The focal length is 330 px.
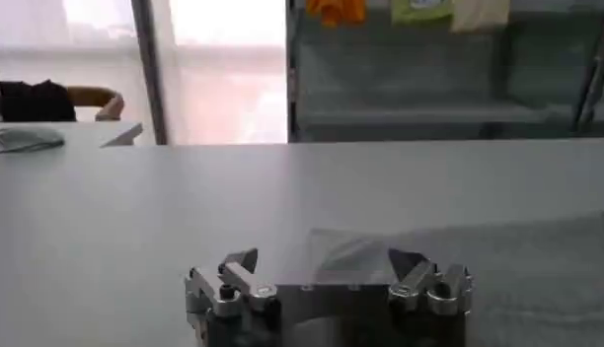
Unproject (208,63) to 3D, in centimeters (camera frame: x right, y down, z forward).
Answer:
(-46.3, -54.6, 162.1)

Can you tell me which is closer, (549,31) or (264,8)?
(549,31)

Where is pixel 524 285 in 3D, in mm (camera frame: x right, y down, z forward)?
(176, 88, 253)

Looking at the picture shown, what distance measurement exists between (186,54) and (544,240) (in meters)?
1.67

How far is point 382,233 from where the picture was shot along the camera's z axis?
32.5cm

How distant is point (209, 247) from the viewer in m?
0.31

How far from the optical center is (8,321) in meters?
0.23

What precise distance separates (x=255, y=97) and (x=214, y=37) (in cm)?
33.4

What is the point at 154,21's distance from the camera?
156.7 centimetres

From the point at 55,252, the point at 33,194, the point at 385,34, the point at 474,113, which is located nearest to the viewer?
the point at 55,252

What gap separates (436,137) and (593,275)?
1329 mm

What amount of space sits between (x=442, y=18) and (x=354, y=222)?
3.075 feet

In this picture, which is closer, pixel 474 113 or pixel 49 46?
pixel 474 113

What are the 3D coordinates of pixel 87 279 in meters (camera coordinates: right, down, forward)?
(-0.176, 0.087, 0.265)

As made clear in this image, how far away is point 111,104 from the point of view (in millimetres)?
1297

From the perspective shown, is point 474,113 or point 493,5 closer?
point 493,5

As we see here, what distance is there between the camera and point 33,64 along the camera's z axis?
1.64m

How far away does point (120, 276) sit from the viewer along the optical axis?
0.27 meters

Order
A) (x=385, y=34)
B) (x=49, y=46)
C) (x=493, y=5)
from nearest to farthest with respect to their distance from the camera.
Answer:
(x=493, y=5) → (x=385, y=34) → (x=49, y=46)

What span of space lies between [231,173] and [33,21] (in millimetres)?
1779

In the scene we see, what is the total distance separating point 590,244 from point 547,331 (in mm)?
149

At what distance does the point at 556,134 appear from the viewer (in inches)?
44.86

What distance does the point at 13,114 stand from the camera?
4.466ft
